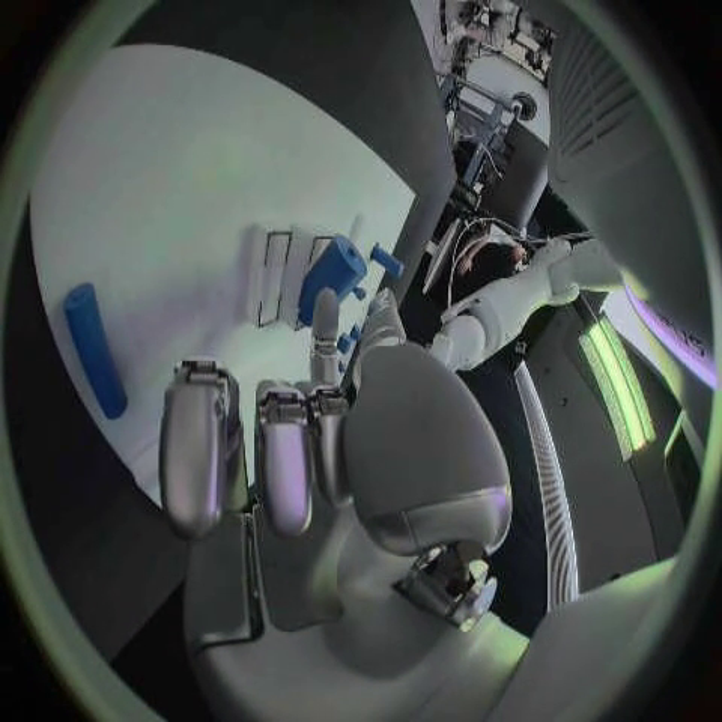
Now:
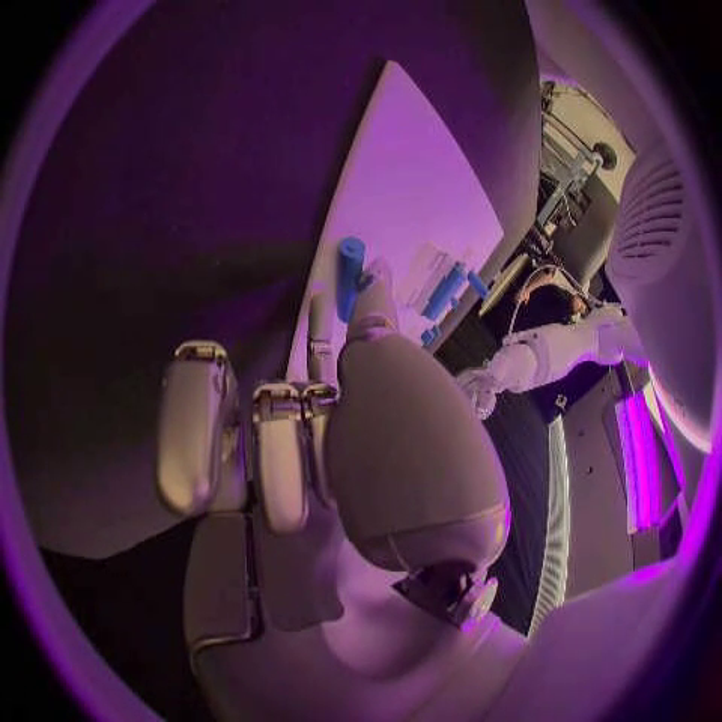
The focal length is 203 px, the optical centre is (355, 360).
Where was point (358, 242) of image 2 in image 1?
[88, 302]
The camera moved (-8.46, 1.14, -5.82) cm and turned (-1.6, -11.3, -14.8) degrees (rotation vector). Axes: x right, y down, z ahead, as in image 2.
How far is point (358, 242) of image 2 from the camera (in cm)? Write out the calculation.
Same point in image 1: (88, 302)
Lens distortion: too large to triangulate
Depth ≈ 10.8 cm
